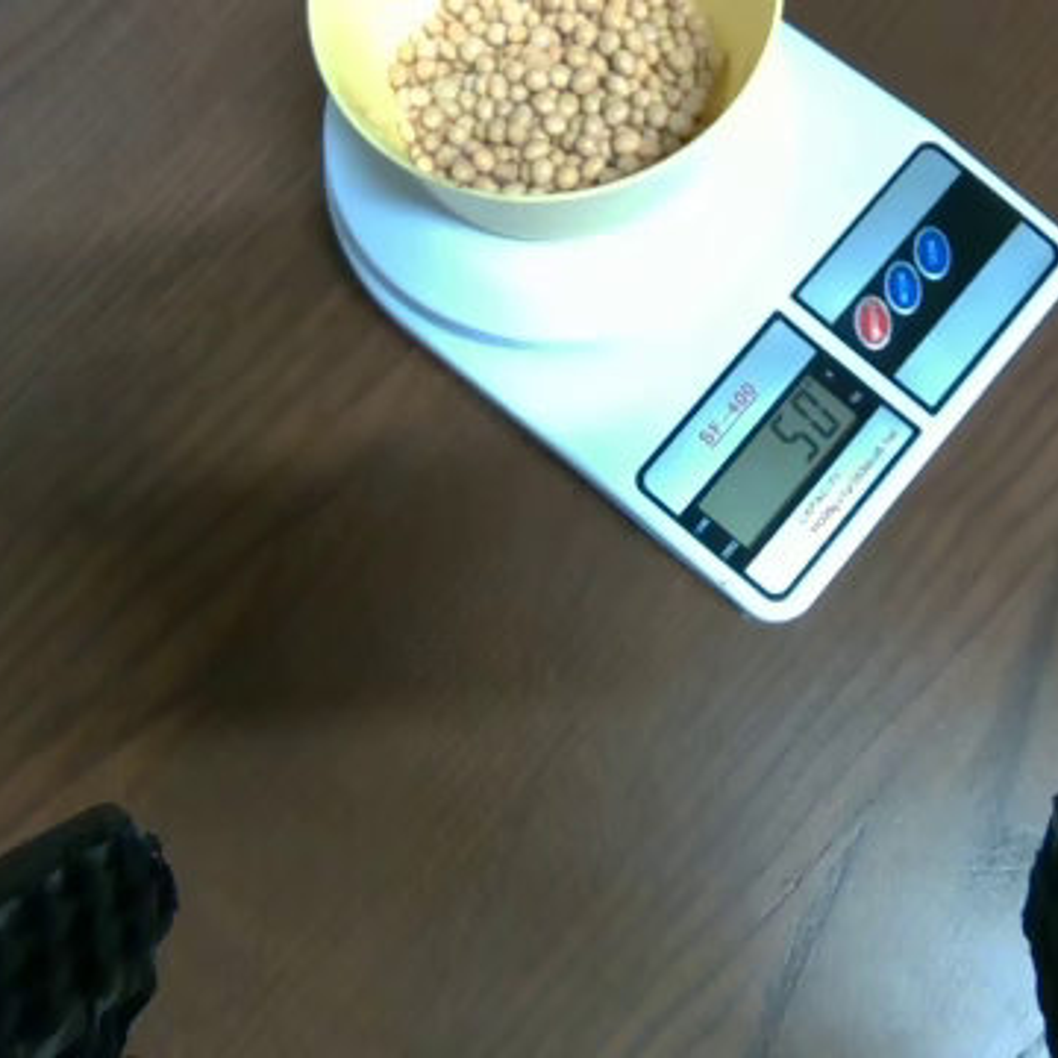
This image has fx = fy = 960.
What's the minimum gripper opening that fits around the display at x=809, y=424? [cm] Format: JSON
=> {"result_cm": 2.0}
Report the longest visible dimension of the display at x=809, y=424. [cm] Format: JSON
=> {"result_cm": 5.1}
